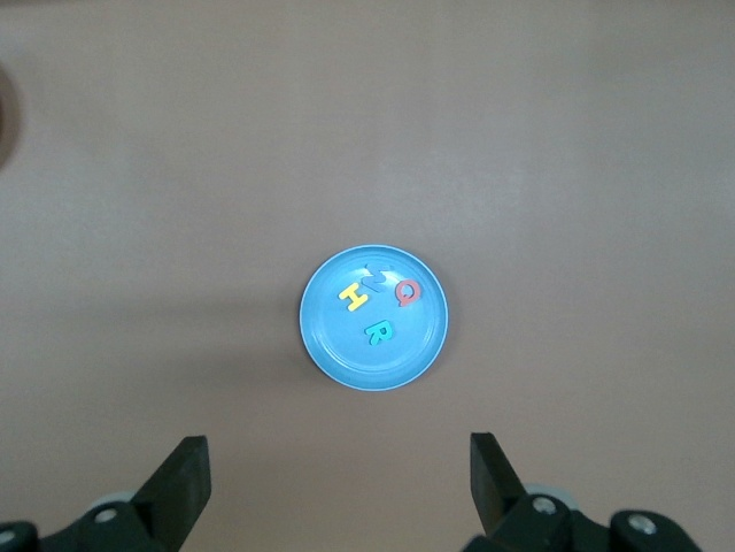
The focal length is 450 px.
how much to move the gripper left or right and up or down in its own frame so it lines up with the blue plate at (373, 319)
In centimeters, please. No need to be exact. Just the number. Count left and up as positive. [-2, -5]
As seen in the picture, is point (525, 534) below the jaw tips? yes
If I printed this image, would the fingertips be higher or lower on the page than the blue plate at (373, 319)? lower
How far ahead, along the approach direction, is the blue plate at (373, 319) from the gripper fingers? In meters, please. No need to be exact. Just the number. 0.45
